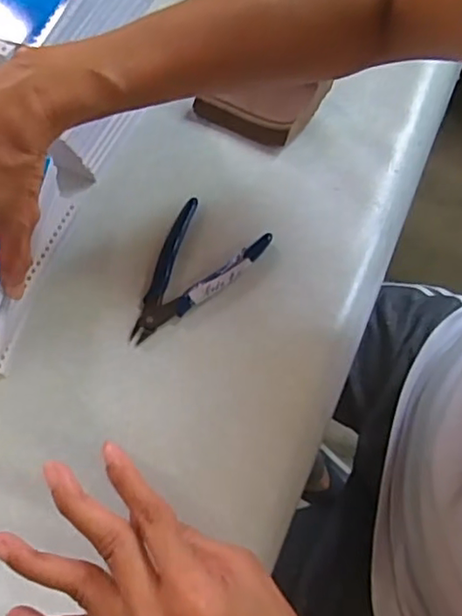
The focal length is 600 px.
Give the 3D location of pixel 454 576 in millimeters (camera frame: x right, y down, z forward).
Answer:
(155, 187, 432)

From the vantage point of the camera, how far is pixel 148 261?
0.45 meters

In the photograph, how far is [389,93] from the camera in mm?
518

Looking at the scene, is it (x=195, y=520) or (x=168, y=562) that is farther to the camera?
(x=195, y=520)

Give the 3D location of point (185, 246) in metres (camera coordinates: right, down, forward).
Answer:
(-0.035, -0.047, 0.454)

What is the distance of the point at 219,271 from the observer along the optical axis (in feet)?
1.43

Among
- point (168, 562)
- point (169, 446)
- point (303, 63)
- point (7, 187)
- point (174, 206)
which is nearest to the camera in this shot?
point (168, 562)

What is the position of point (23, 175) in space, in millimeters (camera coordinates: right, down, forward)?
(-111, -71, 313)

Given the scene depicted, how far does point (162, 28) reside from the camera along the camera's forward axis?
12.92 inches

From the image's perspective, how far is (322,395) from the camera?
1.379ft

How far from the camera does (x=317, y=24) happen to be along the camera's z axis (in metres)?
0.34

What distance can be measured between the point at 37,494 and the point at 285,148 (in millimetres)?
321

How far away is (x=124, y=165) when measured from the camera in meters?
0.48

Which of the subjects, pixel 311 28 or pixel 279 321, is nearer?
pixel 311 28

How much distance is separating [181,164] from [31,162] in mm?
188

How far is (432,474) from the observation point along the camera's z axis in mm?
451

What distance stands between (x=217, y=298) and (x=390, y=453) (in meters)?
0.23

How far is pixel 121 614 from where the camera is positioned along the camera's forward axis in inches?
10.33

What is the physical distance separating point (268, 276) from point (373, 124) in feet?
0.55

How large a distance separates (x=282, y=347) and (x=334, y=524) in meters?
0.25

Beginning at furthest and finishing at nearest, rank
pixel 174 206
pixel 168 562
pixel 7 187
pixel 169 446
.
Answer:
pixel 174 206, pixel 169 446, pixel 7 187, pixel 168 562

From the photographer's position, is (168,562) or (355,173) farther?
(355,173)

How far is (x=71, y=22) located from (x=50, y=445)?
0.29m
